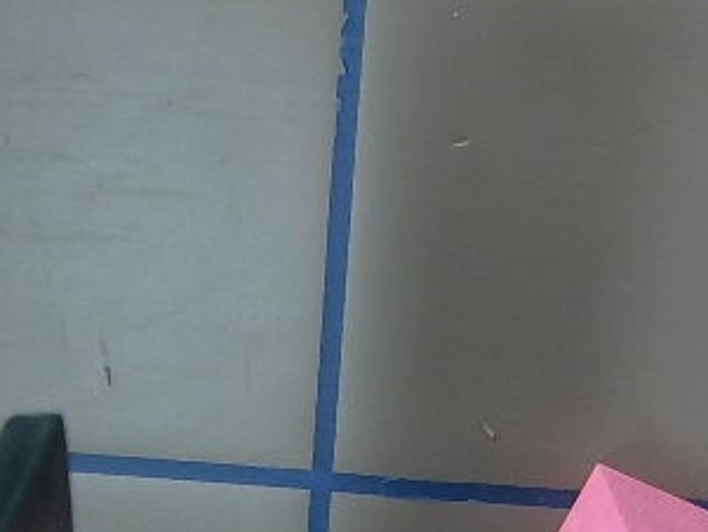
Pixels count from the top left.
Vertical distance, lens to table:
473 millimeters
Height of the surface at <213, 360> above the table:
0 millimeters
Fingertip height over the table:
324 millimeters
